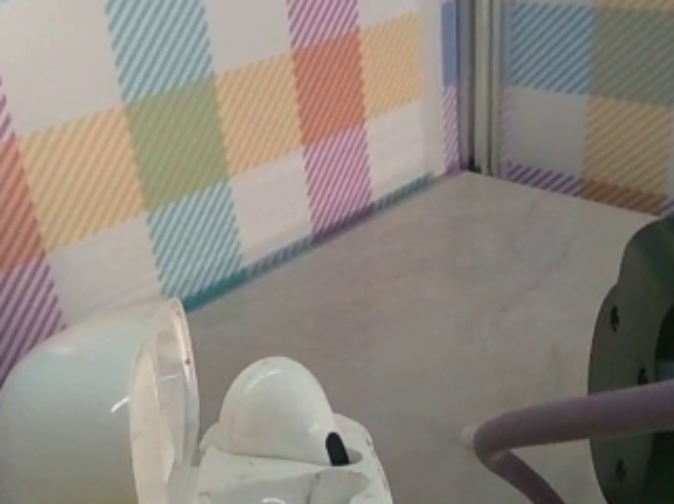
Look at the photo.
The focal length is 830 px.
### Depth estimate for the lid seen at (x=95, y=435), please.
~0.065 m

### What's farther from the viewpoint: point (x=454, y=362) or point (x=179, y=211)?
point (x=179, y=211)

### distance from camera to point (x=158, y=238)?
~0.657 m

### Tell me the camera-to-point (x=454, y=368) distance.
~0.563 m

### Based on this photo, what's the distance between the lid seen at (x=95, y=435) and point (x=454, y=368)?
~0.512 m

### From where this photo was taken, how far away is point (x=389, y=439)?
~0.500 m

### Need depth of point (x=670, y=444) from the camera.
~0.178 m

